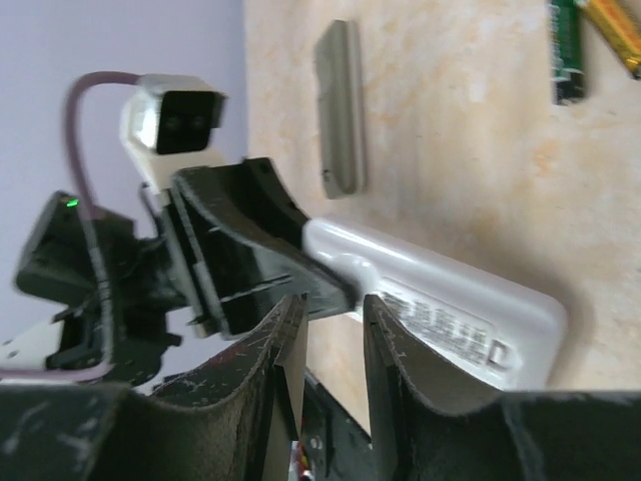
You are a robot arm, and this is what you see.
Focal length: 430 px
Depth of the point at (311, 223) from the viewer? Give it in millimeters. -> About 229 mm
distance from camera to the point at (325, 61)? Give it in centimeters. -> About 33.4 cm
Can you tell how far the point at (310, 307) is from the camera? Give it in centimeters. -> About 22.4 cm
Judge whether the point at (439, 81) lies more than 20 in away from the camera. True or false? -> False
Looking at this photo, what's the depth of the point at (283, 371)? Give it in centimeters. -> About 9.1 cm
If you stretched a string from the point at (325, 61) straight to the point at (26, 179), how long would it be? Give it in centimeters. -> About 53.8 cm
